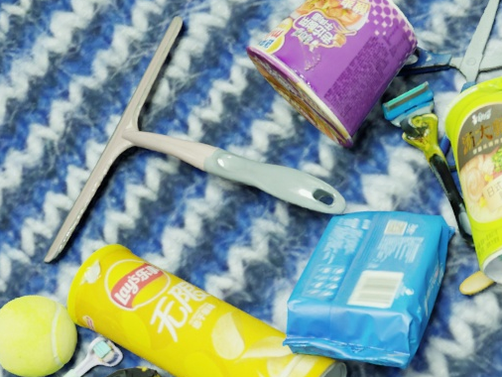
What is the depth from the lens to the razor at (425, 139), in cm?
70.2
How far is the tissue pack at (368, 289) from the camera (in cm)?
66.3
